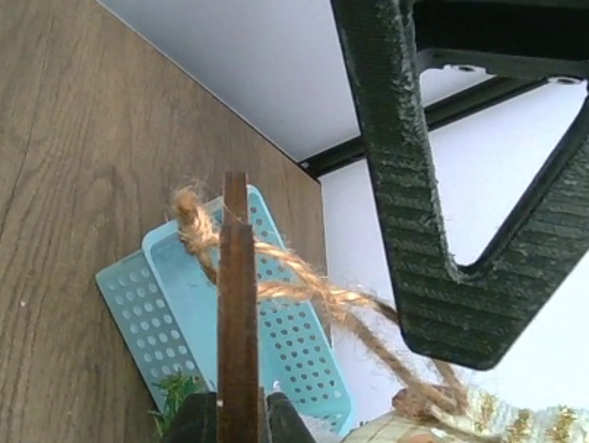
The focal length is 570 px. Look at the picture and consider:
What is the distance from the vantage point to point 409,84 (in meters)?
0.092

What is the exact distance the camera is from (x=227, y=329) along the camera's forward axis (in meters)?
0.072

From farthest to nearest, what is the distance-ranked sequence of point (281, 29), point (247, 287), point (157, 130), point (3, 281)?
1. point (281, 29)
2. point (157, 130)
3. point (3, 281)
4. point (247, 287)

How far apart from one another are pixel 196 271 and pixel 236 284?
576mm

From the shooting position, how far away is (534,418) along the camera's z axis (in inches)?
7.46

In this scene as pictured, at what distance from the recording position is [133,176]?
60.5cm

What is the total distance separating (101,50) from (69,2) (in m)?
0.061

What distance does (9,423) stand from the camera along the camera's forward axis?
406mm

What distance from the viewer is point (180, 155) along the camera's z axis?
686mm

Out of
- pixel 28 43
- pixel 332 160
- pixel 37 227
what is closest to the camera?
pixel 37 227

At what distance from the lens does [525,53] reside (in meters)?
0.116

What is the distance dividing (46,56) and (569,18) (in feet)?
1.791

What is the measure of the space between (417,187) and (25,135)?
487 millimetres

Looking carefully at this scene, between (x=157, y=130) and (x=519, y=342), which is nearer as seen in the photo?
(x=157, y=130)

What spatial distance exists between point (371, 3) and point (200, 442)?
6.8 centimetres

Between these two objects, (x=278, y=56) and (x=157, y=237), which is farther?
(x=278, y=56)

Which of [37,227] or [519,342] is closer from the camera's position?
[37,227]

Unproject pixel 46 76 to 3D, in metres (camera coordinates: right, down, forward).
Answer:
(-0.247, -0.145, 0.541)

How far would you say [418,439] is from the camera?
0.191 meters

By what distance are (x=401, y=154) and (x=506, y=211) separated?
0.767 meters

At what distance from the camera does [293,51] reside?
0.826 m

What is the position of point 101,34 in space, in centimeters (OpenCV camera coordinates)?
(-22.1, -21.5, 63.1)

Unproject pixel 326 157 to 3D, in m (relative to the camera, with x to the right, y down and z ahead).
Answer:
(0.054, -0.114, 1.026)
